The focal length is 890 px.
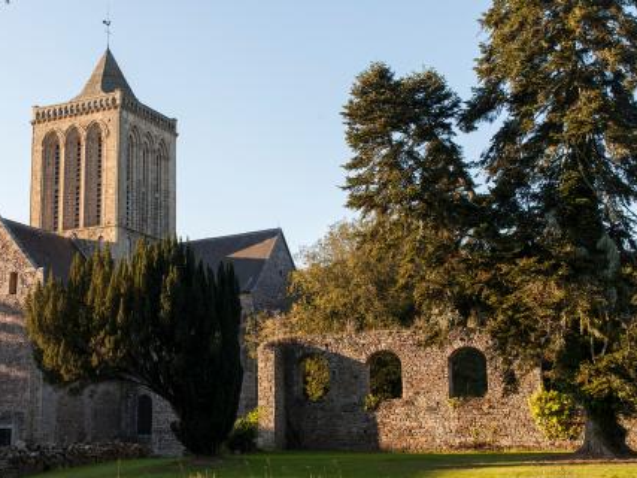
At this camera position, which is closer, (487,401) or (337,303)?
(487,401)

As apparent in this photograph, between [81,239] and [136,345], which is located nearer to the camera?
[136,345]

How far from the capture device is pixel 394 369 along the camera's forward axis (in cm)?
2991

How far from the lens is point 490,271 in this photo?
19055 millimetres

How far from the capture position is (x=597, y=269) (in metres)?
17.8

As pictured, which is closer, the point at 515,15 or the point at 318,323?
the point at 515,15

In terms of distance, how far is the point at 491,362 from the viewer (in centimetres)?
2404

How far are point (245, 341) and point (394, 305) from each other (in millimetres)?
6783

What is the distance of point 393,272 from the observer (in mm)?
32890

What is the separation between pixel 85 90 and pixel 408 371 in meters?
31.9

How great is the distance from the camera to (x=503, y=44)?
66.1ft

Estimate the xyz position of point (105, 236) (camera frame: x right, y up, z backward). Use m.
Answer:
(-11.07, 0.12, -45.93)

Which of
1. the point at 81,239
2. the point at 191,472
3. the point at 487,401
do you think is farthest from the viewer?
the point at 81,239

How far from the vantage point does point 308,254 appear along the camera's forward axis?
36.5 metres

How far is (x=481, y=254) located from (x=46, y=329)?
11006mm

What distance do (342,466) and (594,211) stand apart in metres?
7.37

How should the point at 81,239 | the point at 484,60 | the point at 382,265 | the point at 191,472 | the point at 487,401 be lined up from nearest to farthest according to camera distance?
the point at 191,472 → the point at 484,60 → the point at 487,401 → the point at 382,265 → the point at 81,239

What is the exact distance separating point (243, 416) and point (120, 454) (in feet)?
24.3

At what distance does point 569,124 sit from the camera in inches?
721

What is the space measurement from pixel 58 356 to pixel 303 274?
1480 centimetres

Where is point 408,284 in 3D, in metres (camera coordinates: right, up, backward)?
(2.16, -1.10, -21.70)

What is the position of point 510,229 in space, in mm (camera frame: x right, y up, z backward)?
(4065, 205, -19073)

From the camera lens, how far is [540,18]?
1943 cm
